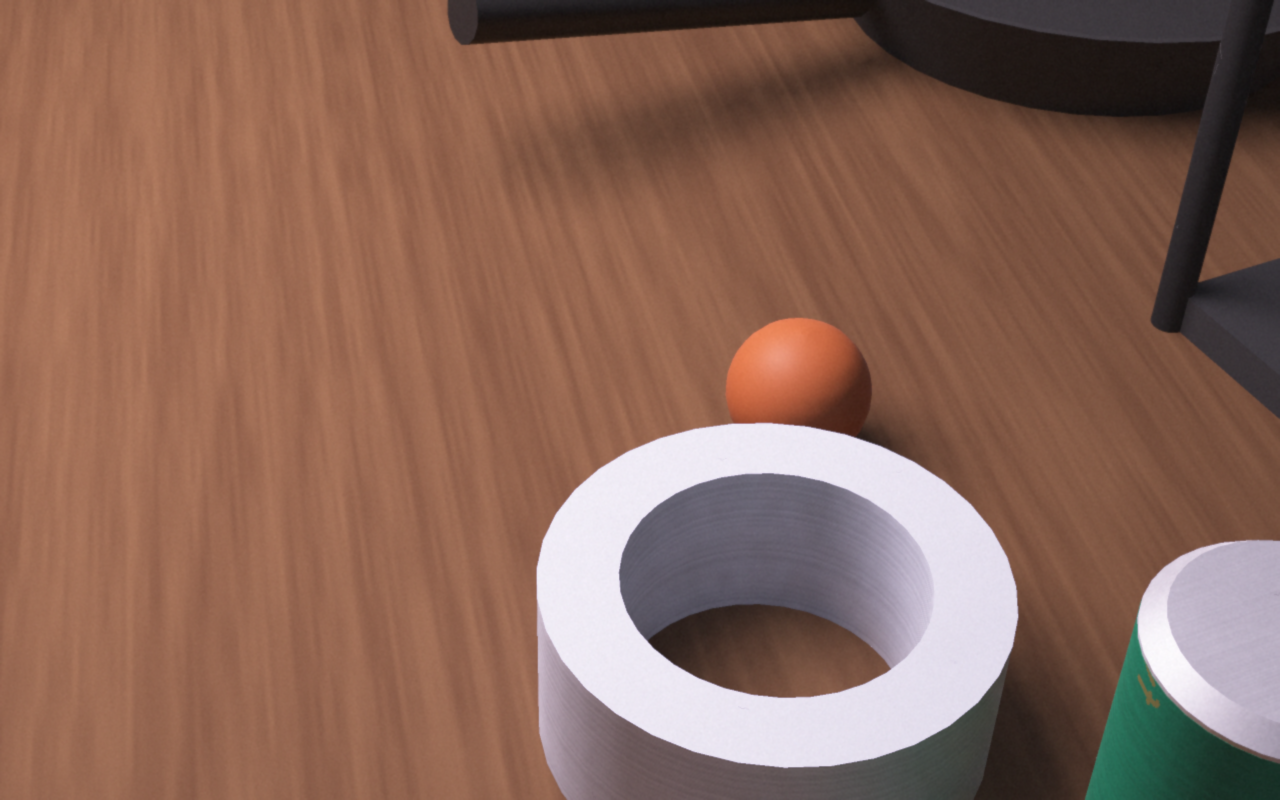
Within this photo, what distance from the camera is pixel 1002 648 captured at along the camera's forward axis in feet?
1.405

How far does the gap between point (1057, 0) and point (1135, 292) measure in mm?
202

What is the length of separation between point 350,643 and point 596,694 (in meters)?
0.100

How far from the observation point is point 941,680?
1.378 feet

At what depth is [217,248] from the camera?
2.057ft

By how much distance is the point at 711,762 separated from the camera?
403 mm

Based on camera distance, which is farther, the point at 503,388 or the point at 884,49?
the point at 884,49

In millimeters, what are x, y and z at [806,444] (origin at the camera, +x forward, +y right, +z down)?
(482, 44, 12)

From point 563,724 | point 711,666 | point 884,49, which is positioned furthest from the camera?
point 884,49

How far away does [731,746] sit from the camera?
0.404 metres

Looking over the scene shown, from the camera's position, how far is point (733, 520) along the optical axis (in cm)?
48.3

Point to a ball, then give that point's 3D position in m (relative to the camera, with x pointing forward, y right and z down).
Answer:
[800,378], at (0.521, 0.045, -0.006)

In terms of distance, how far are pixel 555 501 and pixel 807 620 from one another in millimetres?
83

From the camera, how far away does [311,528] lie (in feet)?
1.714

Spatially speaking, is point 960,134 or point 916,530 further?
point 960,134

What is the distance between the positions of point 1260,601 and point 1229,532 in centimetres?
21.8

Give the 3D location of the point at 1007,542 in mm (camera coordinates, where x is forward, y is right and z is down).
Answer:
(525, 105, 41)

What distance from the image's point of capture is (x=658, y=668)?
42.1 cm
